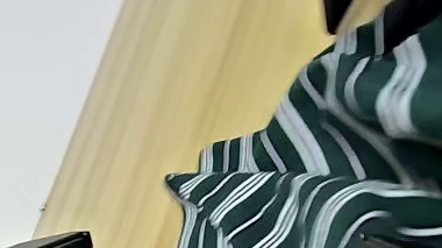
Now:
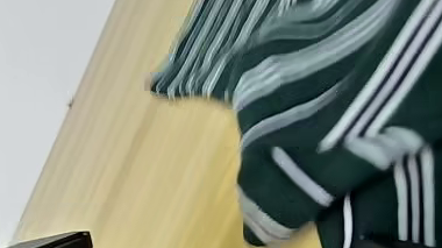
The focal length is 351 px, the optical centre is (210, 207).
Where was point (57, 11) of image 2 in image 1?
[27, 128]
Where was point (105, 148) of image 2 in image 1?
out of view
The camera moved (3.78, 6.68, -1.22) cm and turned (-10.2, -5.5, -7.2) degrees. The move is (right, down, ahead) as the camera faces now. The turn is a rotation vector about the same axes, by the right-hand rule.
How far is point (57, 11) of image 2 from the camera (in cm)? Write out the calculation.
In image 1: (27, 128)
Lens distortion: small
Without the rotation = (27, 128) rotated by (10.2, 5.5, 7.2) degrees = (73, 43)
Shift in y = 43 − 11 = 32 px
Pixels from centre = 43 − 207 = -164 px
Depth = (focal length × move down − pixels from centre × move ahead) / shift = (351 × 6.68 − (-164) × (-1.22)) / 32 = (2344.68 − 200.08) / 32 = 2144.6 / 32 = 67.0 cm
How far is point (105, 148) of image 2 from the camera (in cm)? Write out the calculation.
In image 1: out of view, so can't triangulate
Depth by eye ≈ 38.8 cm
